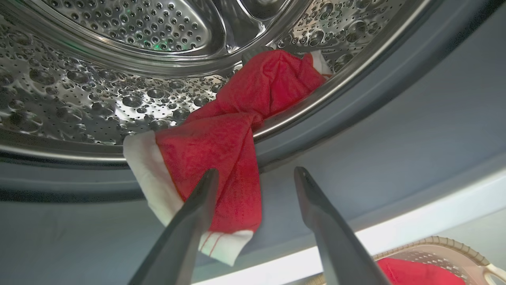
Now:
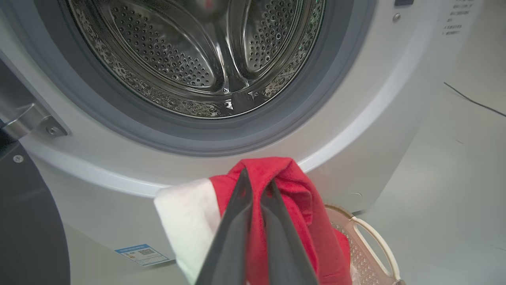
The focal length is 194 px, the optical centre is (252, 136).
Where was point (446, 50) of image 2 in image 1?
out of view
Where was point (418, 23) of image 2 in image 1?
out of view
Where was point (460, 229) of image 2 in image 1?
out of view
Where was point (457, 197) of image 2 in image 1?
out of view
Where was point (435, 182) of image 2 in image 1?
out of view
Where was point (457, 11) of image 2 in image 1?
out of view
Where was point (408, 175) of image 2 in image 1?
out of view
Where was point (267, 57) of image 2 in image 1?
out of view
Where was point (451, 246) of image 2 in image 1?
out of view
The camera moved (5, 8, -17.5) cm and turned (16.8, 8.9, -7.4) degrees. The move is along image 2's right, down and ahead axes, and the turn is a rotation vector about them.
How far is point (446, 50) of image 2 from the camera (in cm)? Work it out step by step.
Same point in image 1: out of view, so can't triangulate
Depth ≈ 18.0 cm
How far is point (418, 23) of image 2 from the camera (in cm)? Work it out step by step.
Same point in image 1: out of view, so can't triangulate
Depth ≈ 16.7 cm
